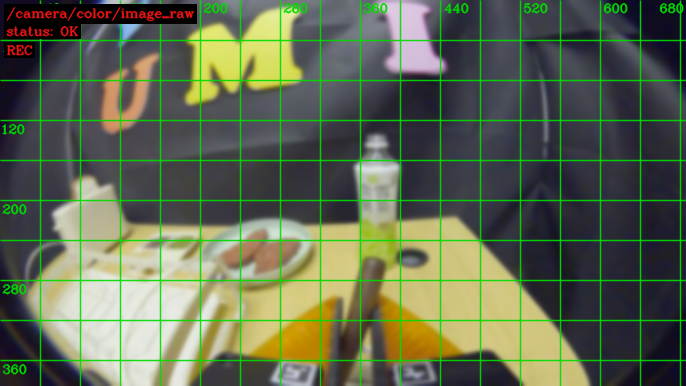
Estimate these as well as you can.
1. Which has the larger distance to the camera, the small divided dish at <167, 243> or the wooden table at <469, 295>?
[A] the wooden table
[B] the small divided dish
B
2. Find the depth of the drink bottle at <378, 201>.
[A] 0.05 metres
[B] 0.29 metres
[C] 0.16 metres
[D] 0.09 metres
B
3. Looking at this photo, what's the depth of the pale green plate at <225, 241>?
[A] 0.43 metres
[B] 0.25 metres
A
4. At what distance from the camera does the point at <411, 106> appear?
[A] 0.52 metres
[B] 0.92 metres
A
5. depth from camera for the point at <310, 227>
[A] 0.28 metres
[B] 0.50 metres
B
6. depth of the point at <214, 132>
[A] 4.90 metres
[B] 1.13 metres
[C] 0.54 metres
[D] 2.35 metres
C
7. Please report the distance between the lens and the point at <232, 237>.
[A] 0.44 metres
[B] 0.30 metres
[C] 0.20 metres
A
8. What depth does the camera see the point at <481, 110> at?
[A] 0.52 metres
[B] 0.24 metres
A
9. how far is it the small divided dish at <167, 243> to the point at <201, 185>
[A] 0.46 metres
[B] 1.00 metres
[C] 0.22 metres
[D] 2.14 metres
C
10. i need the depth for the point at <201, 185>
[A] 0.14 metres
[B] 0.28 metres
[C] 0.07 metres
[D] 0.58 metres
D
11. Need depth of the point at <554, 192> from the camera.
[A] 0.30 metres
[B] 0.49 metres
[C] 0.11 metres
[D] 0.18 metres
B
